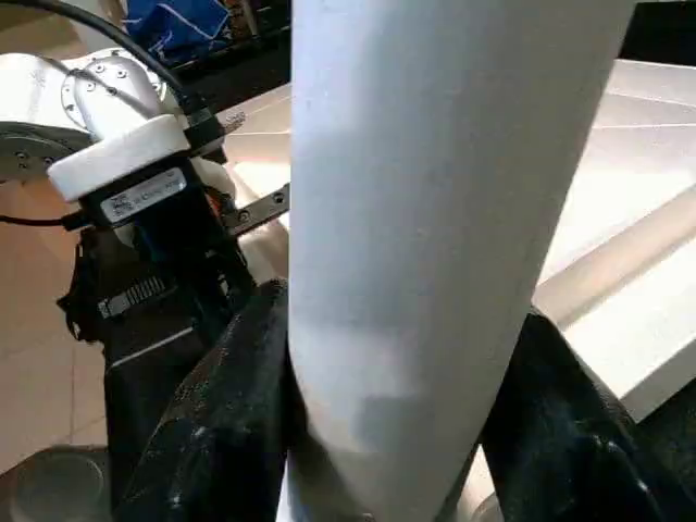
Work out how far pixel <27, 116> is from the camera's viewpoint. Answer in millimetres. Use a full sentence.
Along the camera's viewing axis, pixel <27, 116> is 224 mm out.
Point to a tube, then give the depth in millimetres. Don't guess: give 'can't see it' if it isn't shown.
<424, 218>, 49 mm
